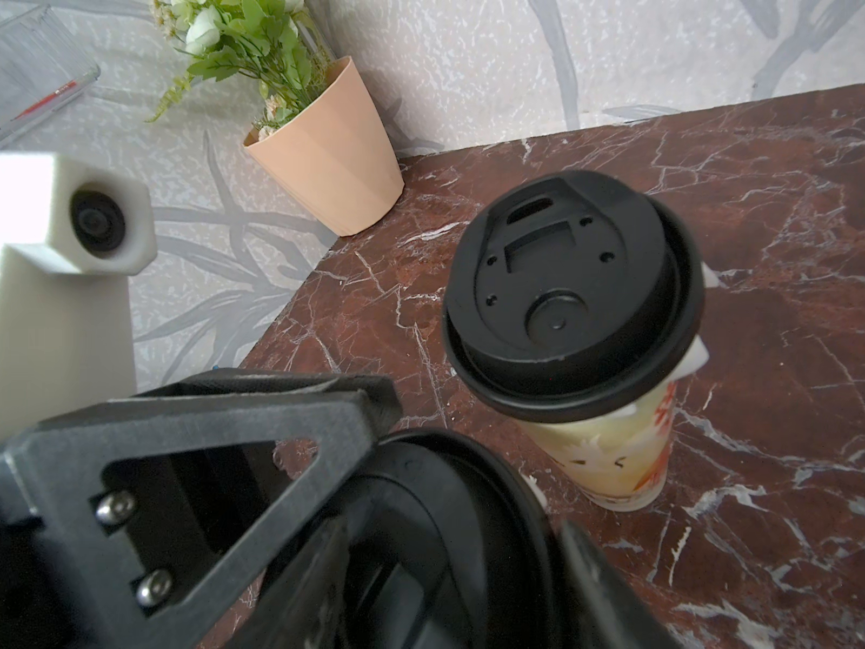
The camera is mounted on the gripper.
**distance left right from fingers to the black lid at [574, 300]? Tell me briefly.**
For the black lid at [574, 300]: 1.5 inches right.

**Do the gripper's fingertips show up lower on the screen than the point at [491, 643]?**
No.

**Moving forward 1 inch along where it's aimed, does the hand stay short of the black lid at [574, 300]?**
yes

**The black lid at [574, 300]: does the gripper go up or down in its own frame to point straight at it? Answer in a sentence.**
You'd move up.

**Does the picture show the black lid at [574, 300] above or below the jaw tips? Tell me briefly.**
The black lid at [574, 300] appears above the jaw tips in the picture.

